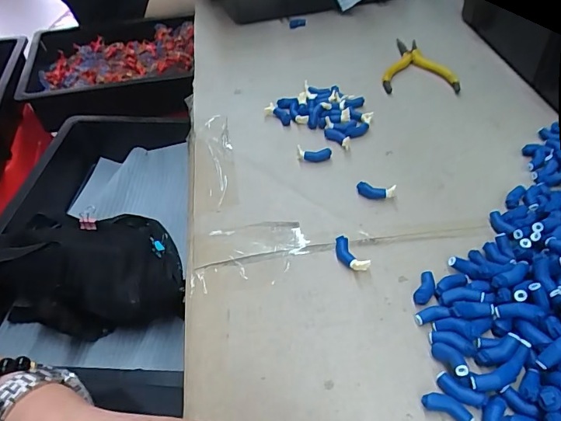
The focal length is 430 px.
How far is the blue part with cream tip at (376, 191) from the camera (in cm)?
32.9
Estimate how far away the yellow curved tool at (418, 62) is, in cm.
48.7
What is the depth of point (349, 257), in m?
0.28
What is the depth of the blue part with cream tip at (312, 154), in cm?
36.5
